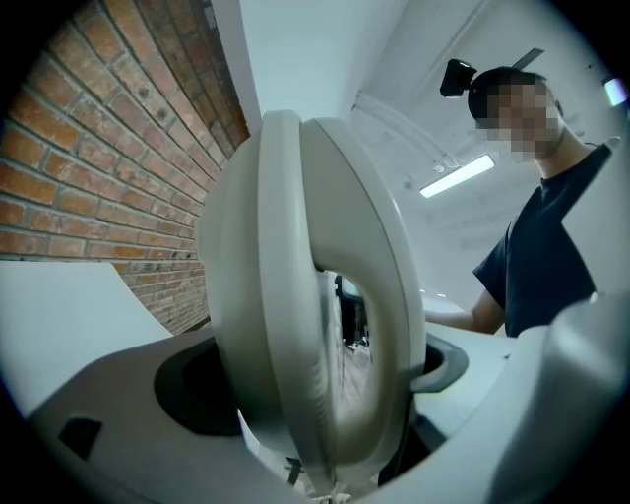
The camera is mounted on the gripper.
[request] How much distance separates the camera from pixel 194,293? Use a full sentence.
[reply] In camera coordinates, pixel 194,293 has a depth of 84.9cm.
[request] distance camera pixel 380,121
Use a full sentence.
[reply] From the viewpoint of this photo, pixel 380,121 is 129.8cm away.
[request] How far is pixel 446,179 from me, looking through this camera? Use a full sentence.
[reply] Pixel 446,179 sits 146.7cm from the camera.
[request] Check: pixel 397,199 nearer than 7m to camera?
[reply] Yes.
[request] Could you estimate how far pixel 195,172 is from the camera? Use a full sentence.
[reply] Measured from the camera, pixel 195,172 is 44.0cm away.
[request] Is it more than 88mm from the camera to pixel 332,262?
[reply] No.
